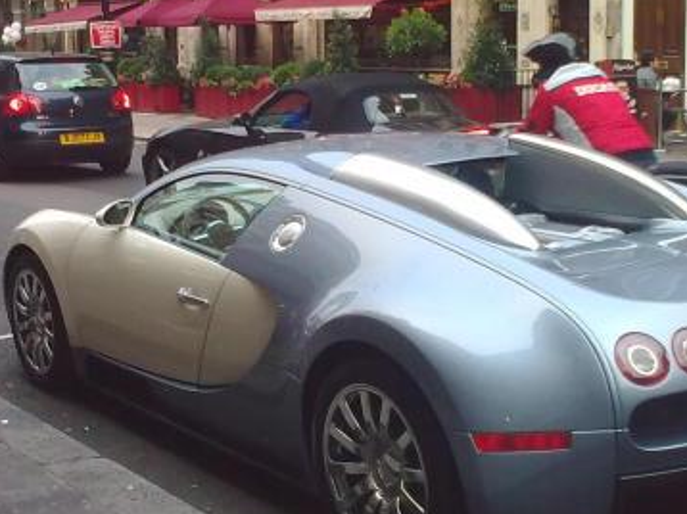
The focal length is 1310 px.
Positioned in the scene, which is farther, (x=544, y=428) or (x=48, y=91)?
(x=48, y=91)

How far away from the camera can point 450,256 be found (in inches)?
163

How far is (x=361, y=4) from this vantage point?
85.9 ft

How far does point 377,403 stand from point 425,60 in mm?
23246

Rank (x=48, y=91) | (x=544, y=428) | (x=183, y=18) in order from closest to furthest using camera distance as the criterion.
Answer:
(x=544, y=428)
(x=48, y=91)
(x=183, y=18)

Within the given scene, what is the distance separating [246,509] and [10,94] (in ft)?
40.6

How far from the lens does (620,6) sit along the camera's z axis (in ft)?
74.6

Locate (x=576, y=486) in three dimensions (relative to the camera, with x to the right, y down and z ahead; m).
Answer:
(0.66, 0.65, 3.70)

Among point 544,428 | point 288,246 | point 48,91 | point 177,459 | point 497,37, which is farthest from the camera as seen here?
point 497,37

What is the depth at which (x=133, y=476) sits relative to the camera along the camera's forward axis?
4.91 m

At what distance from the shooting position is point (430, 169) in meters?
4.80

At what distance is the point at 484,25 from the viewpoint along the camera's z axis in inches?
874

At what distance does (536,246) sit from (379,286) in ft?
1.78

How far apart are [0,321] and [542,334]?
5391 millimetres

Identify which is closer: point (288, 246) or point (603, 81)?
point (288, 246)

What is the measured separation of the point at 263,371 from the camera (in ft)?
15.1

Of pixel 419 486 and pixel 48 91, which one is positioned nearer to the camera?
pixel 419 486

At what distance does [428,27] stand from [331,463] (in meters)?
20.0

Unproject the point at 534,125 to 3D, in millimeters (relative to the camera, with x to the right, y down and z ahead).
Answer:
(1120, -771, 7677)

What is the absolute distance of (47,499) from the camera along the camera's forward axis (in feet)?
15.2

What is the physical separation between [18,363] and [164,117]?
22.6 meters

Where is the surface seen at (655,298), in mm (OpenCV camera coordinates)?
(933, 124, 3912)

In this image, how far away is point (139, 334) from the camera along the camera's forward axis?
17.7 ft
